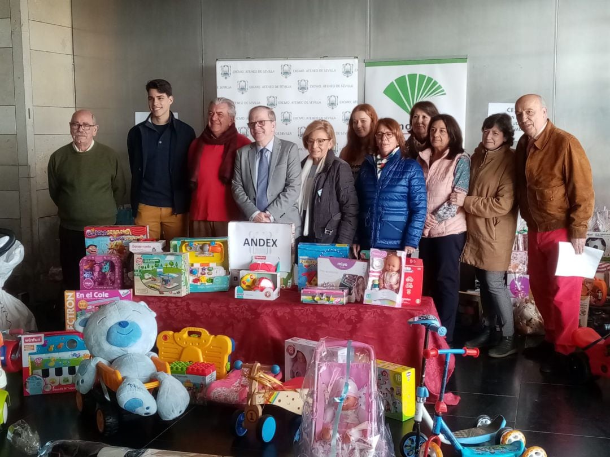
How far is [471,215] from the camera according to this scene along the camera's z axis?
12.7ft

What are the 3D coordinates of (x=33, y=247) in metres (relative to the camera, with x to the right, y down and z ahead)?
(-2.33, 0.17, 5.47)

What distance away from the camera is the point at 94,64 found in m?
5.88

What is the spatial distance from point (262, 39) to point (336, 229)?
2.54 metres

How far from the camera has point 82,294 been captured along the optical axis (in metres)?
3.31

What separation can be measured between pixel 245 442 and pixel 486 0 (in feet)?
13.0

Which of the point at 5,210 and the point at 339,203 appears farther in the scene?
the point at 5,210

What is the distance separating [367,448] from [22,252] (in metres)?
2.81

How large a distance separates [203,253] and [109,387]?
0.90 meters

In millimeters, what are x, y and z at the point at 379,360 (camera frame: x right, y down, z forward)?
(360, 642, 3090)

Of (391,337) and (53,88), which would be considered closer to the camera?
(391,337)

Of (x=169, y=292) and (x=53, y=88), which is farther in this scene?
(x=53, y=88)

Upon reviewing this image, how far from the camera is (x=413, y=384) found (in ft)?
9.86

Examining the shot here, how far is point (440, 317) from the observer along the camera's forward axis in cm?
384

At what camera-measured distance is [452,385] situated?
346 centimetres

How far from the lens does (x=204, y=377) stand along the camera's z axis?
10.2 ft

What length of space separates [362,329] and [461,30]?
121 inches

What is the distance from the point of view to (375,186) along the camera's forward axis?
3617 millimetres

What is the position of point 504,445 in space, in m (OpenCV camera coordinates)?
(0.79, 0.86, 2.51)

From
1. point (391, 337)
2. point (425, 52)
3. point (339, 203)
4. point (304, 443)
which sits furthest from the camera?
point (425, 52)

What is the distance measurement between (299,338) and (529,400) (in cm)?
122

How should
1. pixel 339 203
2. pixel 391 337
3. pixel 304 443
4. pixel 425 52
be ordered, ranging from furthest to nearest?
pixel 425 52, pixel 339 203, pixel 391 337, pixel 304 443

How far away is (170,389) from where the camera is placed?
2.80 meters
